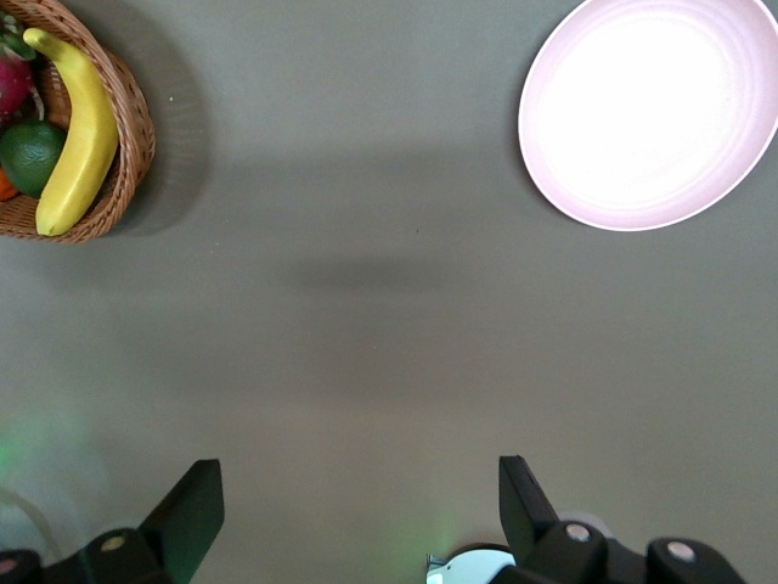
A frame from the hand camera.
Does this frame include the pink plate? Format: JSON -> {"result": true}
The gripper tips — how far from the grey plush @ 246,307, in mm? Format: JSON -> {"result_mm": null}
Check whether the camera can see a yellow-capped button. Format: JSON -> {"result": false}
